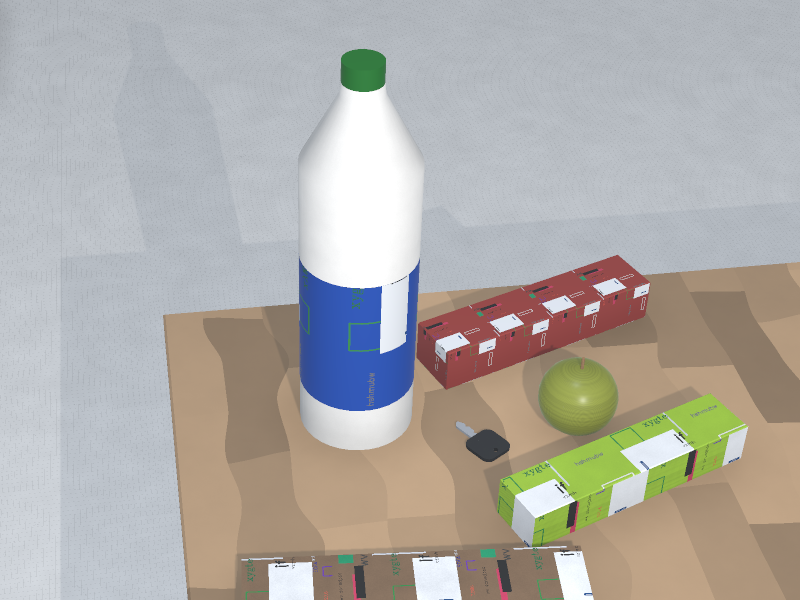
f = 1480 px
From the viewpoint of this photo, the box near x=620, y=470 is forty-two inches away.
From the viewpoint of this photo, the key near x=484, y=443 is forty-five inches away.
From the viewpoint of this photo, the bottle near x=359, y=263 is forty inches away.
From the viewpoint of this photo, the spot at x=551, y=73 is one hundred twenty inches away.
